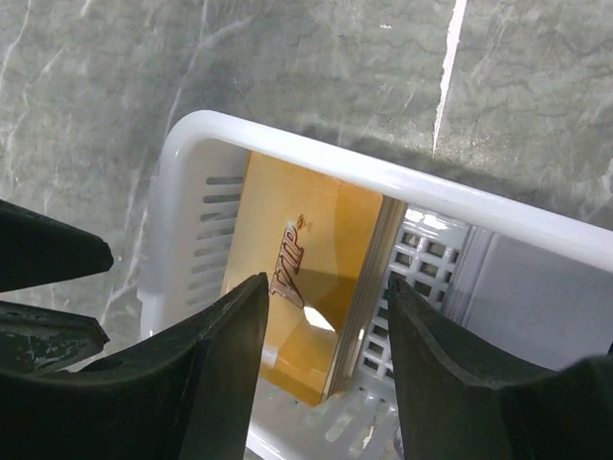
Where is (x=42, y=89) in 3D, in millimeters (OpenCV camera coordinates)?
(-150, -80, 255)

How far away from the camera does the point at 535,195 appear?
0.13 meters

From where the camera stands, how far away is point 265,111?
0.18 metres

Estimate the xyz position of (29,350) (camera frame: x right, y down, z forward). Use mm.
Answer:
(-81, 35, 132)

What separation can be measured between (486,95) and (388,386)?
0.11m

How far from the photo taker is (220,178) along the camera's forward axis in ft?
0.53

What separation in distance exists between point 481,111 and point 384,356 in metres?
0.10

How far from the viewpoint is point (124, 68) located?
218mm

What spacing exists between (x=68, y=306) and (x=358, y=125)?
0.22 meters

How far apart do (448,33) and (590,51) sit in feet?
0.14

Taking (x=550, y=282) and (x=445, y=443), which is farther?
(x=550, y=282)

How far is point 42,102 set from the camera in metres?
0.26

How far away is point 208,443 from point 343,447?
3.00 inches

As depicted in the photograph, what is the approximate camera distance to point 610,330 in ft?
0.40

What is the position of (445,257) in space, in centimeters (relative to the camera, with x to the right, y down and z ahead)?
(4.8, 0.9, 14.5)

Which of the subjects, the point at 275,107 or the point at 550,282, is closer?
the point at 550,282

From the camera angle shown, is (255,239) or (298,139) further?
(255,239)

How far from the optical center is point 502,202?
0.310 feet

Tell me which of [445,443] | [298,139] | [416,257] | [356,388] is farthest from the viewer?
[356,388]

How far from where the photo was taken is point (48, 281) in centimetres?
16.8

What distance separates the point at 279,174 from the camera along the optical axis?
0.16 meters

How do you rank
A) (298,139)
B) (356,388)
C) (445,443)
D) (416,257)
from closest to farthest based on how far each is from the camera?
(445,443), (298,139), (416,257), (356,388)

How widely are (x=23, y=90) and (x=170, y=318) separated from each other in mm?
186
